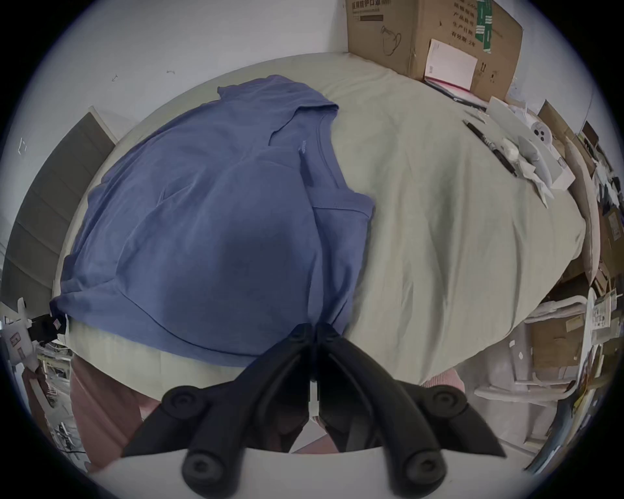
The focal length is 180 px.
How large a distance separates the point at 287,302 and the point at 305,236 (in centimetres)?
5.0

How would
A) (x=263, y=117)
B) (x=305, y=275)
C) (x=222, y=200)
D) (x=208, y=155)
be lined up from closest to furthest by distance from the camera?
(x=305, y=275), (x=222, y=200), (x=208, y=155), (x=263, y=117)

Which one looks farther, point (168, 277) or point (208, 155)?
point (208, 155)

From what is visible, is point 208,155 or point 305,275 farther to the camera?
point 208,155

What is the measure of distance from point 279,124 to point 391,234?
7.70 inches

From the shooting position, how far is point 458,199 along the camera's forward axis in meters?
0.139

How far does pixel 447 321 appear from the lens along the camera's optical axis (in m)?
0.103

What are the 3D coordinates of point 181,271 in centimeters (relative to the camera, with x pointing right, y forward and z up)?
(-11.6, 13.7, -1.9)

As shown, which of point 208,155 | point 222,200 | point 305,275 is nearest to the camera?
point 305,275

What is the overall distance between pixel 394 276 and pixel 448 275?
0.046 meters

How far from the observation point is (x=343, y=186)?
15.2 centimetres

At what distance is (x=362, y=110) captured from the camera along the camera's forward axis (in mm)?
208

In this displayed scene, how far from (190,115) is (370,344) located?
45.5cm

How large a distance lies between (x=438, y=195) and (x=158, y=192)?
0.316 meters

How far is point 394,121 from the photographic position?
0.643 ft

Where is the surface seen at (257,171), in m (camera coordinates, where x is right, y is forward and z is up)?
(-0.053, 0.164, 0.076)

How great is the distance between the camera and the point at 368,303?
0.112m

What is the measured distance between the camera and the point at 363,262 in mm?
125

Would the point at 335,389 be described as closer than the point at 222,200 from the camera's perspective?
Yes

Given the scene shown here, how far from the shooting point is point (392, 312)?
10.9 cm

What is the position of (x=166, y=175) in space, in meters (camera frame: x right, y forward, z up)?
(-0.195, 0.183, 0.099)

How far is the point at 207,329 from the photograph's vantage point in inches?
4.78

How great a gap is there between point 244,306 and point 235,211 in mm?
80
